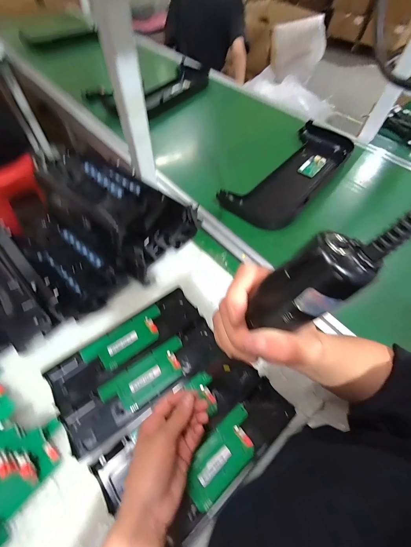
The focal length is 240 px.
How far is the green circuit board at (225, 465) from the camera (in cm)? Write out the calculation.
Edge pixels: (248, 415), (187, 487)
Physical size: about 12.5 cm
Apparent size = sqrt((248 - 187)^2 + (487 - 415)^2) = 94 px
Distance from the camera = focal length * physical size / apparent size = 240 * 12.5 / 94 = 31.9 cm
